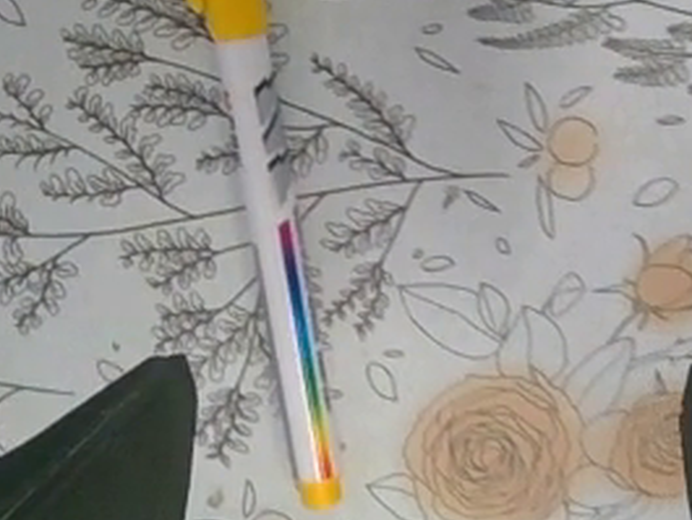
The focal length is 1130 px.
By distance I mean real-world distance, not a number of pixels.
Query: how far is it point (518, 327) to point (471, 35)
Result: 63 millimeters
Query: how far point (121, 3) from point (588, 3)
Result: 92 millimeters
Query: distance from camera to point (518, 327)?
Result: 241 millimeters
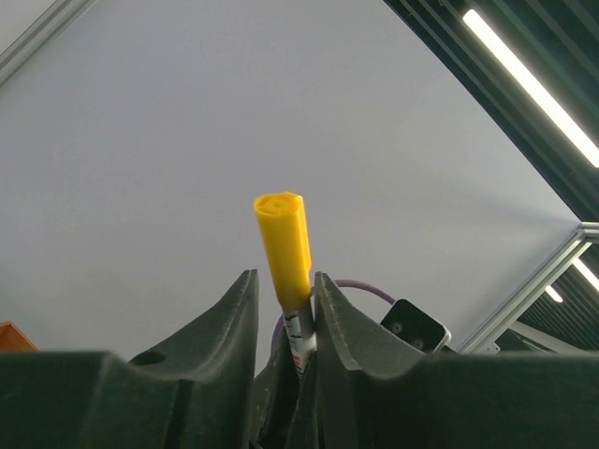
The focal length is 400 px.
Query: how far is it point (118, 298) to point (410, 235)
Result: 599 millimeters
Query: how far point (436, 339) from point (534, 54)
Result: 2665 millimeters
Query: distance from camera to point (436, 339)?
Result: 280 millimeters
